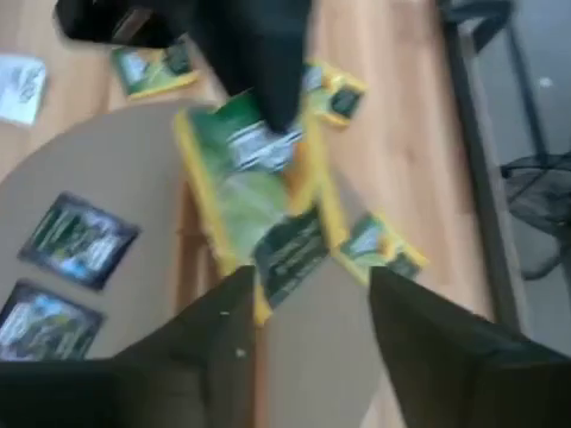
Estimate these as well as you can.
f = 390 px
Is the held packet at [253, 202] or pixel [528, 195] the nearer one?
The held packet at [253, 202]
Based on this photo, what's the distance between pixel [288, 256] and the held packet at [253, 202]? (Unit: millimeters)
24 mm
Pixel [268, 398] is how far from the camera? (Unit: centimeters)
32.8 cm
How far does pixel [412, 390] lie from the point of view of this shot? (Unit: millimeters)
82 mm
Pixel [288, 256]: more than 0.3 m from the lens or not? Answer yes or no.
No
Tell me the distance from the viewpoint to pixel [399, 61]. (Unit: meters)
0.467 m
